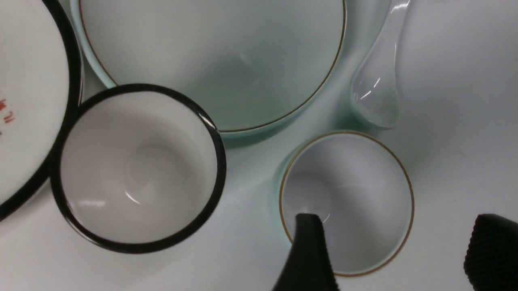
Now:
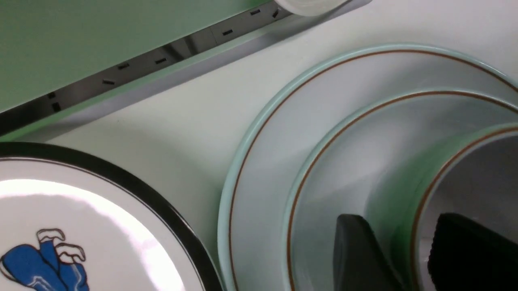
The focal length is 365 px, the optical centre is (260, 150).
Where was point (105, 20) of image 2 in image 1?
out of view
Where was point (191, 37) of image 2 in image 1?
out of view
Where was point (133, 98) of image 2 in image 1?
out of view
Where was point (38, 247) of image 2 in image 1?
out of view
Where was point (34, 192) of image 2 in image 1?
out of view
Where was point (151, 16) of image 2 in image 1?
out of view
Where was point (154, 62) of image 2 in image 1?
out of view
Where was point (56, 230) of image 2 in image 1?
out of view
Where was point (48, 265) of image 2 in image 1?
out of view
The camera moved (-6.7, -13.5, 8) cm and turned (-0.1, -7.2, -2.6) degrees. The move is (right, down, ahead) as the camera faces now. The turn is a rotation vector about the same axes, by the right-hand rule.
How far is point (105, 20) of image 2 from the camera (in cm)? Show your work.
Match in image 1: out of view, so can't triangulate
Estimated depth: about 17.0 cm
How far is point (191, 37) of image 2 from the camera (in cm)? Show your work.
Match in image 1: out of view, so can't triangulate
Estimated depth: about 17.3 cm
